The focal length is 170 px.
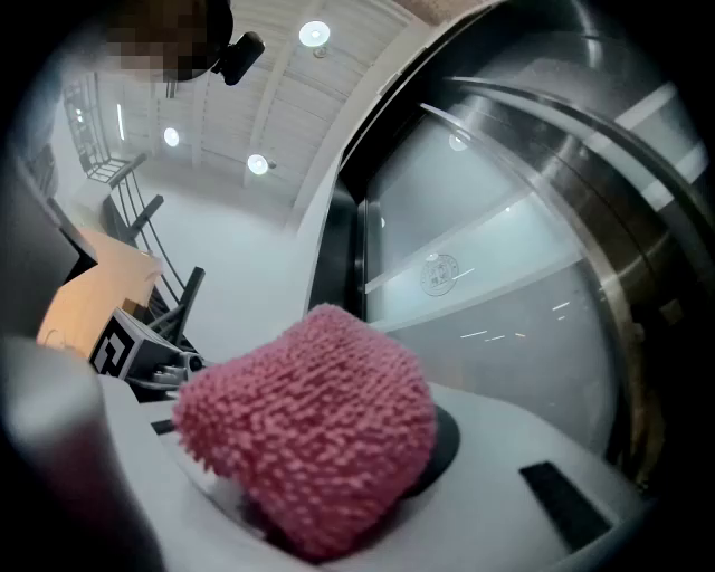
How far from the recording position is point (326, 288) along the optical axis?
0.784 metres

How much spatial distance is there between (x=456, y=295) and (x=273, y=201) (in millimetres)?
5469

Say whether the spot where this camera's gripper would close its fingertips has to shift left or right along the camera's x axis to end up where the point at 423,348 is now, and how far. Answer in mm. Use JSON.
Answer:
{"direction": "right", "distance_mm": 192}

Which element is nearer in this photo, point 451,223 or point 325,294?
point 451,223

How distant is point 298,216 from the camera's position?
15.226 feet

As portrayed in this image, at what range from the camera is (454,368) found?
0.341m

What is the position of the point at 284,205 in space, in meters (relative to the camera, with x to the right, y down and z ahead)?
(-2.180, -2.434, 4.567)

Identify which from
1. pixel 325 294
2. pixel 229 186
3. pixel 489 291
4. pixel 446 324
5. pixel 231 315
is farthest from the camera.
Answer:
pixel 229 186

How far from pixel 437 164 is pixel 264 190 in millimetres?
5439

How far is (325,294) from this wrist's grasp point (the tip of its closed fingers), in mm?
679

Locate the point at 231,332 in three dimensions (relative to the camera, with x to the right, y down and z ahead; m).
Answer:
(-2.544, 0.953, 2.912)

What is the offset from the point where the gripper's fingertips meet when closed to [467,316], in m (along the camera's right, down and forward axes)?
(0.268, 0.020, 0.246)

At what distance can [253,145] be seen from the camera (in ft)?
10.458

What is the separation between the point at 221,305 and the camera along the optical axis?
2984mm

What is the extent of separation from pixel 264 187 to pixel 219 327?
4111 mm

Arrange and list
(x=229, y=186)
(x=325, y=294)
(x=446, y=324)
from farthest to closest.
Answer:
(x=229, y=186) → (x=325, y=294) → (x=446, y=324)

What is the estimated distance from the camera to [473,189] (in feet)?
1.350

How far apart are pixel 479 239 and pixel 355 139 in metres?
1.693

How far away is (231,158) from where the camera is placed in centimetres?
336.1

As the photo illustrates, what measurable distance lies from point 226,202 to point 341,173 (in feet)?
14.336

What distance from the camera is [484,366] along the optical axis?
28.4 cm

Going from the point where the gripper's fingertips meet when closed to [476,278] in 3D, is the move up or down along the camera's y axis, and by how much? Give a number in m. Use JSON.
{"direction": "up", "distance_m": 0.070}

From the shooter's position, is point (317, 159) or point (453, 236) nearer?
point (453, 236)

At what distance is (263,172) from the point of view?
3197 mm

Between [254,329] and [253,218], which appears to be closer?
[254,329]

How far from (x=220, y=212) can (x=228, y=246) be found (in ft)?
3.541

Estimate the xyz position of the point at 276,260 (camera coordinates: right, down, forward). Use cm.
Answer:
(-199.3, -61.8, 393.2)
